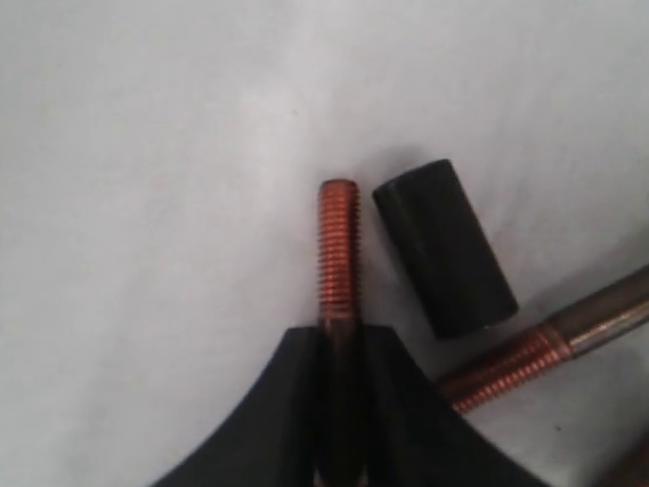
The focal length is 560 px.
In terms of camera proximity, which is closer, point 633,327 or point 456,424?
point 456,424

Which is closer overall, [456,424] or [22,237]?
[456,424]

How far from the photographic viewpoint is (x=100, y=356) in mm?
120

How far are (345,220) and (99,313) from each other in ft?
0.182

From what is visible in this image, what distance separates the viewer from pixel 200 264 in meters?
0.118

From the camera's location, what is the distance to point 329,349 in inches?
4.22

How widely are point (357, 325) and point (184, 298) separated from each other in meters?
0.037

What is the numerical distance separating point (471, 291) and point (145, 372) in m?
0.069

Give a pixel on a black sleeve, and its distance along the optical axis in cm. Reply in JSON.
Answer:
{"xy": [444, 251], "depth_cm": 10.0}

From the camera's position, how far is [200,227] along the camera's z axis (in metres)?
0.118

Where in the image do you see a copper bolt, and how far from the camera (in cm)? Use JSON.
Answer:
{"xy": [339, 246], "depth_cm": 10.8}

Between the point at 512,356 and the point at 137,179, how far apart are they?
84mm

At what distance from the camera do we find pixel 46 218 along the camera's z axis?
0.394ft

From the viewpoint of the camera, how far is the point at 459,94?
0.375 feet

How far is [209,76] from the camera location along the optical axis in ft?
0.386

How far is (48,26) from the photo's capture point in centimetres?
11.9

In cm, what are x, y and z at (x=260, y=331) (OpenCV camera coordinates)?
(-1.3, 1.8, 11.8)

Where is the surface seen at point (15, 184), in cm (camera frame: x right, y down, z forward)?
(-6.5, -1.3, 12.1)
